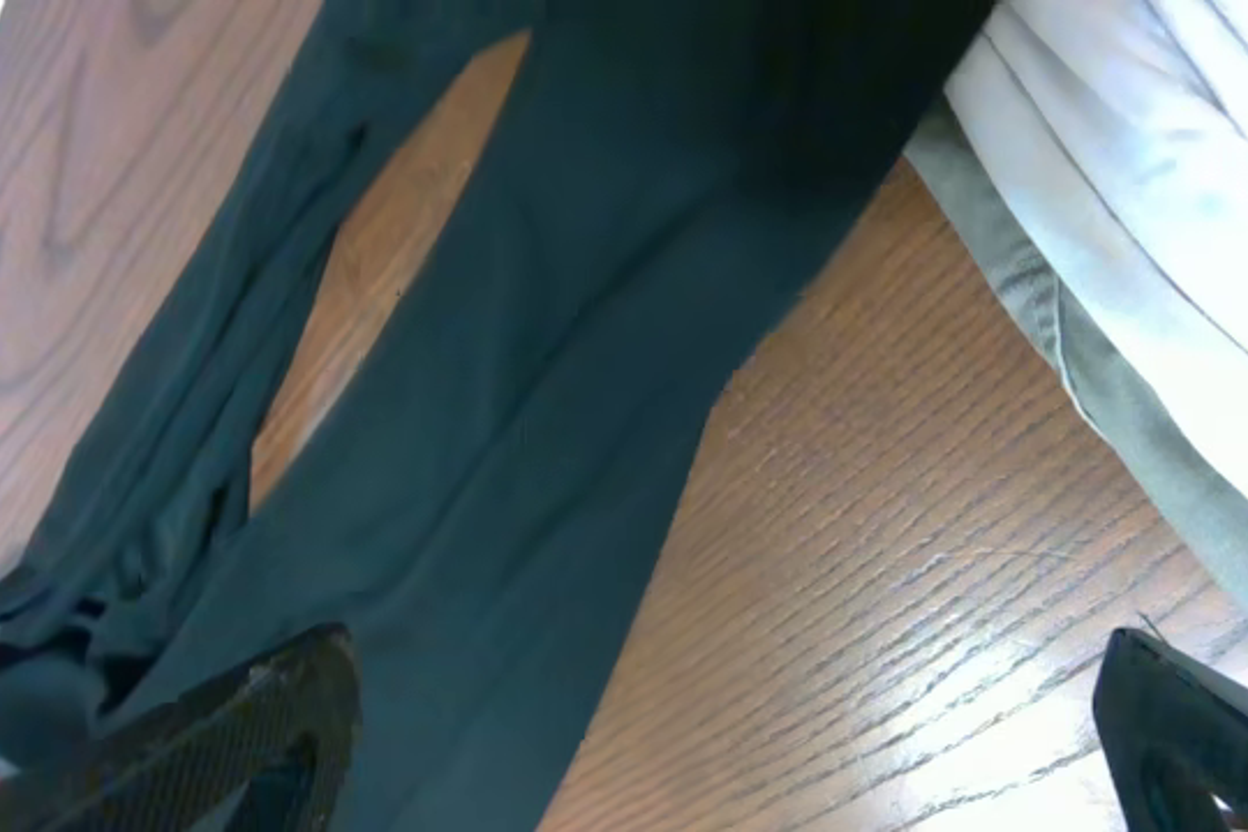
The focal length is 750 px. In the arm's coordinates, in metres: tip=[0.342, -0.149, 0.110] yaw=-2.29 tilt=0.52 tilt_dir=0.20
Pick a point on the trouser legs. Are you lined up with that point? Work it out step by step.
Trouser legs: at (433, 463)
Going straight down, the gripper lands at: (910, 492)
Gap right in the image ≈ -0.172 m
Gap up in the image ≈ -0.007 m (as if seen from straight overhead; perspective puts the point's pixel above the landing spot)
Image right, in the arm's axes = (cos(yaw), sin(yaw)) = (cos(-2.29), sin(-2.29)) = (-0.659, -0.752)
Image up, in the arm's axes = (-sin(yaw), cos(yaw)) = (0.752, -0.659)
Move = gap right · image right + gap up · image up = -0.172 · (-0.659, -0.752) + (-0.007) · (0.752, -0.659) = (0.108, 0.134) m
Goal = tip + move = (0.342, -0.149) + (0.108, 0.134) = (0.450, -0.015) m
Length of the move = √(0.108² + 0.134²) = 0.172 m
Lined up (within 0.02 m)? 0.172 ≥ 0.02, so no
